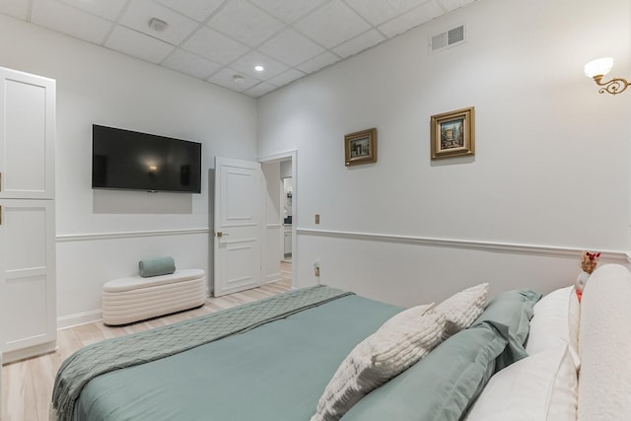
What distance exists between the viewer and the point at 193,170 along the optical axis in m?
3.96

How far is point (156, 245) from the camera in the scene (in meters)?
3.73

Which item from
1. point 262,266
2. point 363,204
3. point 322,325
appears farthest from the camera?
point 262,266

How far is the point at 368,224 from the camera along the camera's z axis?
131 inches

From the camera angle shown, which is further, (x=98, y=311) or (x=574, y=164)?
(x=98, y=311)

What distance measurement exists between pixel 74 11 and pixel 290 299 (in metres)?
3.27

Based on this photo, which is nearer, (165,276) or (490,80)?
(490,80)

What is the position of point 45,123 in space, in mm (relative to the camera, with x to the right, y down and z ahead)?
(-2345, -755, 2547)

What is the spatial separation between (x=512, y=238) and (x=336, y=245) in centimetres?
185

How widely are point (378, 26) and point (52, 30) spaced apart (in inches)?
130

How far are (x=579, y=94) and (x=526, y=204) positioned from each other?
85 centimetres

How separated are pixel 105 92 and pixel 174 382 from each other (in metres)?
3.52

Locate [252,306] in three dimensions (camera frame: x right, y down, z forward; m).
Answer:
(-0.41, 0.63, 1.93)

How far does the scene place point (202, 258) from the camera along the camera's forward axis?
421cm

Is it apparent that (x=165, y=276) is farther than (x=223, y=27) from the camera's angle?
Yes

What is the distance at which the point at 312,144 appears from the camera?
12.9 ft

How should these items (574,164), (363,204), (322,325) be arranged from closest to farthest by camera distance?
(322,325)
(574,164)
(363,204)

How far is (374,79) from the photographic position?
3.28 metres

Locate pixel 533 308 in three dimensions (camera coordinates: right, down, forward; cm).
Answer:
(109, 49, 146)

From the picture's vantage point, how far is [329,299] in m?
2.08

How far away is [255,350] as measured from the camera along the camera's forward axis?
1.38 meters

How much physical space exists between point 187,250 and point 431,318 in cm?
370

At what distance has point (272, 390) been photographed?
1.08 metres
